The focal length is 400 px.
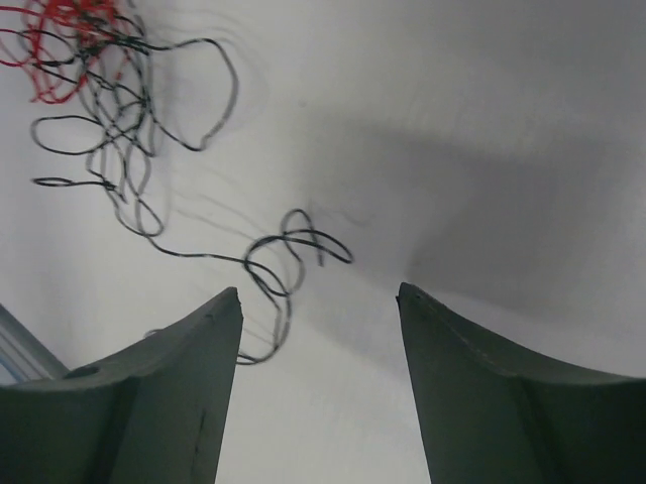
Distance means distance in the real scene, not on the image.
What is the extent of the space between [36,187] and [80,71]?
0.433ft

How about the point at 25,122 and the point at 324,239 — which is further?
the point at 25,122

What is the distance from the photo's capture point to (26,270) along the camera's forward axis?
385 millimetres

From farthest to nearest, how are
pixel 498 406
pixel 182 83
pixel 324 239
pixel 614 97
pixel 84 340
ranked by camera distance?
pixel 84 340 → pixel 182 83 → pixel 324 239 → pixel 614 97 → pixel 498 406

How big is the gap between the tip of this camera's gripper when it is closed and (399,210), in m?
0.044

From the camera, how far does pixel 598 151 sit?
0.113 m

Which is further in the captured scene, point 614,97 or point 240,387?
point 240,387

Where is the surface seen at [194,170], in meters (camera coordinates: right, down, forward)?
(-0.069, -0.041, 0.210)

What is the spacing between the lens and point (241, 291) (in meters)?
0.215

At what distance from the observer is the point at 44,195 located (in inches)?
12.49

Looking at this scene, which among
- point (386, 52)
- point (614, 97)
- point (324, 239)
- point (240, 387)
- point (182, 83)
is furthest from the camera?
point (240, 387)

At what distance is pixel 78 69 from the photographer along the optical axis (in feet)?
0.797

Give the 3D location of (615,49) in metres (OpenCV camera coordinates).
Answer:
(0.078, -0.053, 0.105)

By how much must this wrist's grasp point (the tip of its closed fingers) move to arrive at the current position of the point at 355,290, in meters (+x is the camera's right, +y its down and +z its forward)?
(0.015, 0.002, 0.024)

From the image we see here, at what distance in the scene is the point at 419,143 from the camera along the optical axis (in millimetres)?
141

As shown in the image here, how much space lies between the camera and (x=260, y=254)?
200mm

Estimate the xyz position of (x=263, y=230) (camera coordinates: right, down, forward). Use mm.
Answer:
(-30, -8, 194)

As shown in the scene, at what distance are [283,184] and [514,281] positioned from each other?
10.4 cm

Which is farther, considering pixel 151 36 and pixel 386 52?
pixel 151 36

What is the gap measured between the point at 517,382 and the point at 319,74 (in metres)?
0.134

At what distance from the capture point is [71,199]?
0.966 feet

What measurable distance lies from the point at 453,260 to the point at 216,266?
13.2 cm

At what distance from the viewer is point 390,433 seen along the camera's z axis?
0.184 meters

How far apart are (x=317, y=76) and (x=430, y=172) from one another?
0.196ft

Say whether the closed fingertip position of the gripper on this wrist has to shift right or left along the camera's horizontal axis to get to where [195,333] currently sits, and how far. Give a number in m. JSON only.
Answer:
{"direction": "left", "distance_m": 0.031}

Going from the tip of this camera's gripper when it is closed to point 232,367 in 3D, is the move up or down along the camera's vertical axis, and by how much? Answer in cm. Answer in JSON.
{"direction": "down", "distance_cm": 2.3}

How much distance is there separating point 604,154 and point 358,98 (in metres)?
0.082
